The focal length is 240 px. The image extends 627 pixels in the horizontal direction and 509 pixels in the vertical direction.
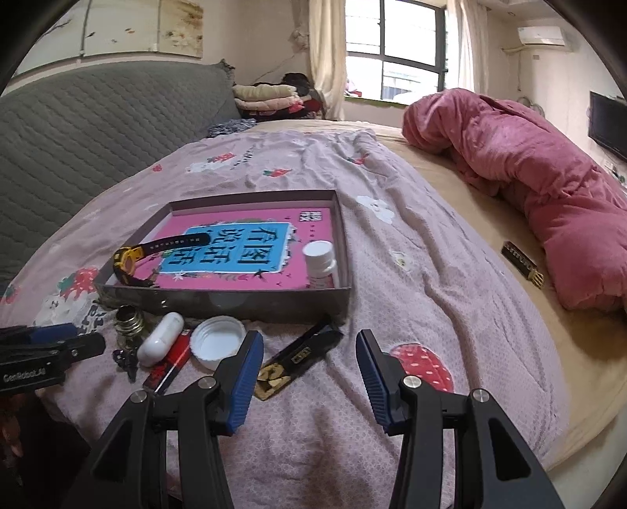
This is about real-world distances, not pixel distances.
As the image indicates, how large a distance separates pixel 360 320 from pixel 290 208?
0.239 meters

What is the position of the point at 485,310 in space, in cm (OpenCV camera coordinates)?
(18.8, 3.9, 20.8)

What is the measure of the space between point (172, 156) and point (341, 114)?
210.1 cm

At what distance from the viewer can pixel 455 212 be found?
1.352ft

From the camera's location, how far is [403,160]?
2.189ft

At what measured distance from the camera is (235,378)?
0.080 meters

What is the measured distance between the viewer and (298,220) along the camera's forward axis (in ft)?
1.133

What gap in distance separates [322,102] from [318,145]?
6.453 feet

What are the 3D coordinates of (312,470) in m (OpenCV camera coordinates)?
(0.000, 0.126, 0.117)

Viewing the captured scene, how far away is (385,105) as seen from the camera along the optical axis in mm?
2280

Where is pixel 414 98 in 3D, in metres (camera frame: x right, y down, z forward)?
(1.522, -2.615, 2.620)

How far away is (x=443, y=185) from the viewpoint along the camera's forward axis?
543 millimetres

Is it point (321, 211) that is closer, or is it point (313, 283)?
point (313, 283)

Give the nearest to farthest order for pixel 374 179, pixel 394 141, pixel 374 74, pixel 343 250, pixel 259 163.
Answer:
1. pixel 343 250
2. pixel 374 179
3. pixel 259 163
4. pixel 394 141
5. pixel 374 74

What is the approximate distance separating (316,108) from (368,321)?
2477mm

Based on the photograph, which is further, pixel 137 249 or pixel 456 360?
pixel 137 249

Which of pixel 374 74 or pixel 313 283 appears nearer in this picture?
pixel 313 283

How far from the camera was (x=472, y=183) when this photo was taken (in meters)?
0.564

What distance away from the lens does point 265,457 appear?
0.122 metres

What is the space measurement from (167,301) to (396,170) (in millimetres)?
510

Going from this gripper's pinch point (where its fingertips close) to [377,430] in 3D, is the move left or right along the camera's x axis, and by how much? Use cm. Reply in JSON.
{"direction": "right", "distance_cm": 4.4}

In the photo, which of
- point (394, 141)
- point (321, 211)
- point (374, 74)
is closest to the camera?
point (321, 211)

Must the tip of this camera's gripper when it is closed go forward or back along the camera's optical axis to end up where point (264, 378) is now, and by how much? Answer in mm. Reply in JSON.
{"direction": "forward", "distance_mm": 36}

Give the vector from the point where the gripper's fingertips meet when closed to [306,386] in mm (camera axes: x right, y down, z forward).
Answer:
(-5, 48, 38)

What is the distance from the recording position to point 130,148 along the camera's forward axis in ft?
2.173

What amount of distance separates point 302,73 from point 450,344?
3004mm

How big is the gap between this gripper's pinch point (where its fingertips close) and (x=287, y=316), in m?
0.082
